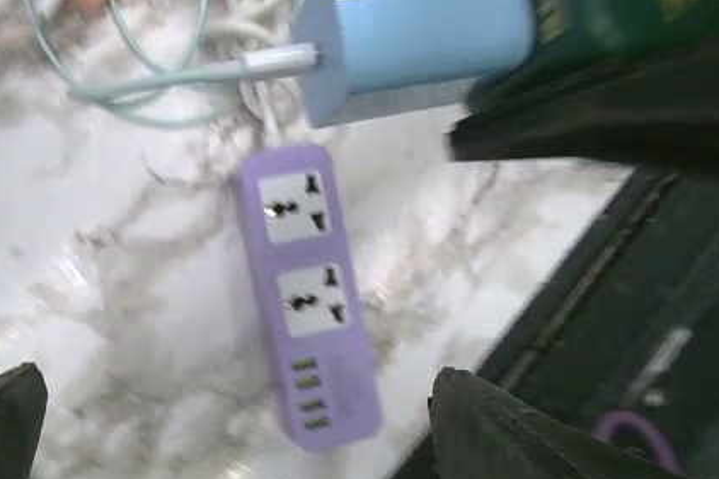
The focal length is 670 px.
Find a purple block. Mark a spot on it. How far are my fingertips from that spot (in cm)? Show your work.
Where the fingertips would meet: at (240, 389), depth ≈ 14.9 cm
Purple block: at (292, 220), depth ≈ 34.6 cm
Forward = object depth − fingertip depth = 34.6 − 14.9 = 19.7 cm
Right of the fingertips ≈ 1.8 cm
Down from the fingertips ≈ -6.2 cm
Distance = √(forward² + right² + down²) = √(19.7² + 1.8² + (-6.2)²) = 20.7 cm
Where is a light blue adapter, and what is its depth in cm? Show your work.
Pixel: (409, 31)
Edge pixels: (317, 49), (534, 10)
Span in the image = √((534 − 317)² + (49 − 10)²) = 220 px
Real span ≈ 4.5 cm
Distance = focal length × real span / span in the image = 670 × 4.5 / 220 = 13.7 cm
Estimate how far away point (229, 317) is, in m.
0.371
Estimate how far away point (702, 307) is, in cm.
43.2
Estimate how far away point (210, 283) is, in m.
0.369
